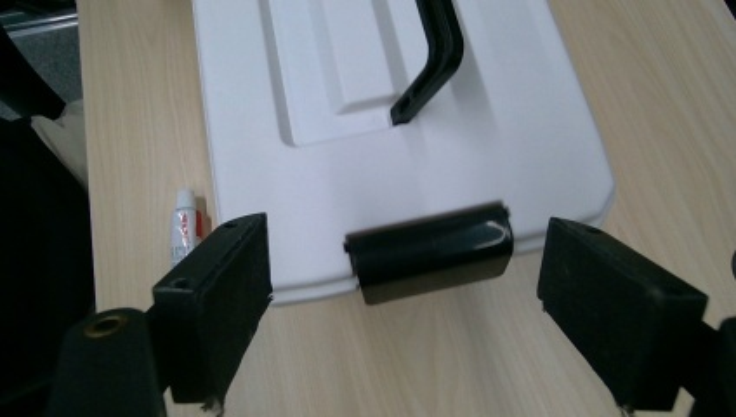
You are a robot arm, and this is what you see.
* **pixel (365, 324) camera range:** 0.291m
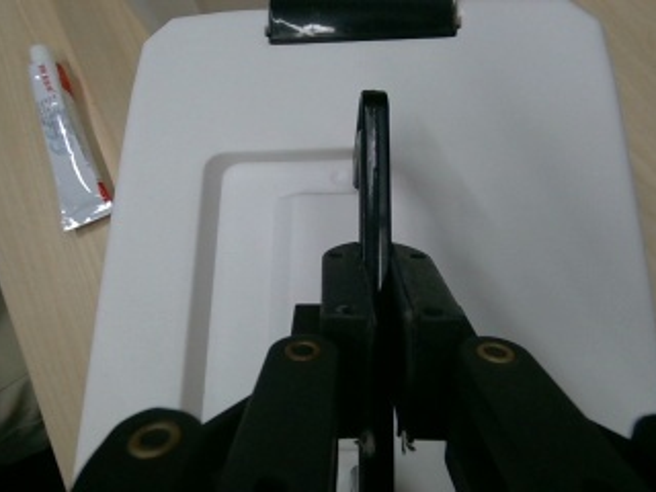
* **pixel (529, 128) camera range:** 0.134m
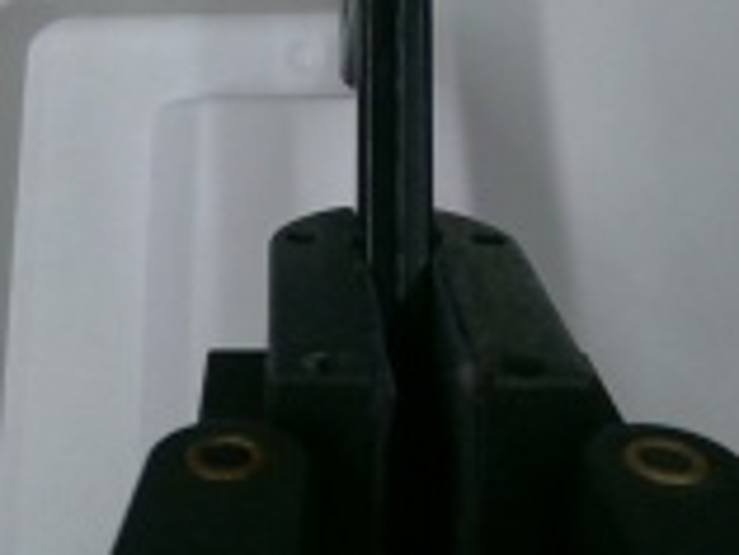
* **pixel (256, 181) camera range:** 0.130m
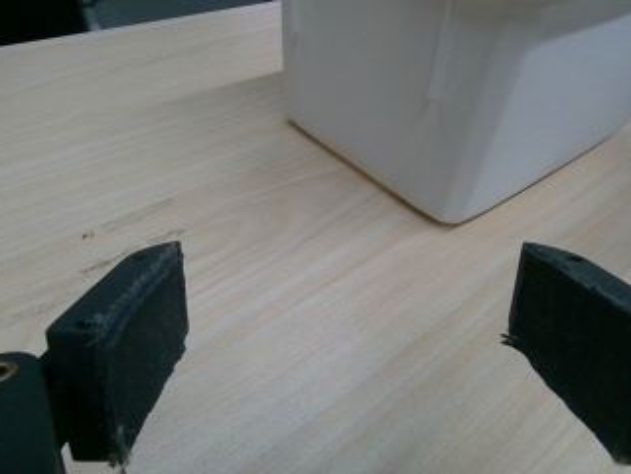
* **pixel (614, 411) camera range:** 0.073m
